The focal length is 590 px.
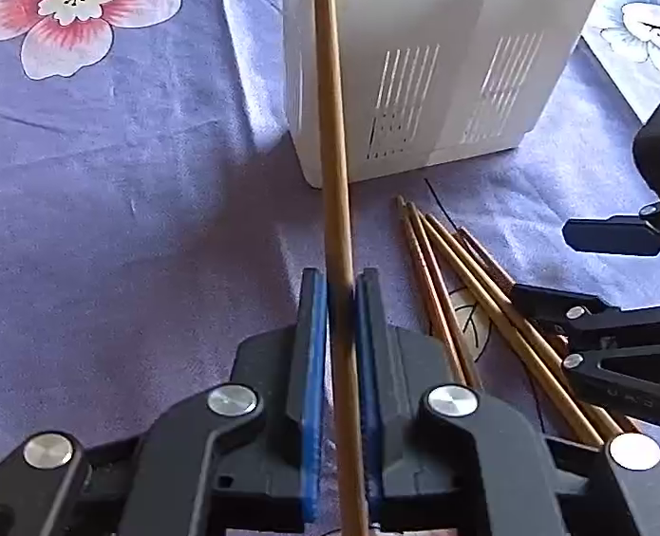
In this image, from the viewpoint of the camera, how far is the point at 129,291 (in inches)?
10.58

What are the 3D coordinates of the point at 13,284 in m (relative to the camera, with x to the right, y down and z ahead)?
(-0.157, 0.015, 0.263)

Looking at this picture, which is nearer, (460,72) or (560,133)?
(460,72)

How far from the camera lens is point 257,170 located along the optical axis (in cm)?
30.5

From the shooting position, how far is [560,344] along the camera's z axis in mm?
262

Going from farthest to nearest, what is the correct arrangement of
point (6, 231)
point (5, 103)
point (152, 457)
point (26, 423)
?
point (5, 103) > point (6, 231) > point (26, 423) > point (152, 457)

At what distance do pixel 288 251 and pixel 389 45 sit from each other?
11.3cm

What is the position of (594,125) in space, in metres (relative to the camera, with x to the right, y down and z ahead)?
(0.169, -0.085, 0.337)

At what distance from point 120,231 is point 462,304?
0.567ft

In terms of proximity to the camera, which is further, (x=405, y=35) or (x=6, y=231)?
(x=6, y=231)

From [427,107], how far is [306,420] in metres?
0.207

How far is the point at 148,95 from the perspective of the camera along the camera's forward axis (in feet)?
1.067

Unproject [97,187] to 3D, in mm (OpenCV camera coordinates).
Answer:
(-125, -39, 294)

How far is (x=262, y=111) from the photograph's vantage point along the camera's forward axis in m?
0.324

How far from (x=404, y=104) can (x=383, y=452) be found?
0.659 feet

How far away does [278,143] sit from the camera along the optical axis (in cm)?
31.4

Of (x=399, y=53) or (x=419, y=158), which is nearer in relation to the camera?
(x=399, y=53)

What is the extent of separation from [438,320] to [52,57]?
0.951 feet

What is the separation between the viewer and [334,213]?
136mm

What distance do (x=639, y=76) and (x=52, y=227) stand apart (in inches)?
15.62

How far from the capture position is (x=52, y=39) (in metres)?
0.345

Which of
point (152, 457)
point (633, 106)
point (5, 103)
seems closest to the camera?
point (152, 457)

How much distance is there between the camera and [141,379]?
0.817 feet
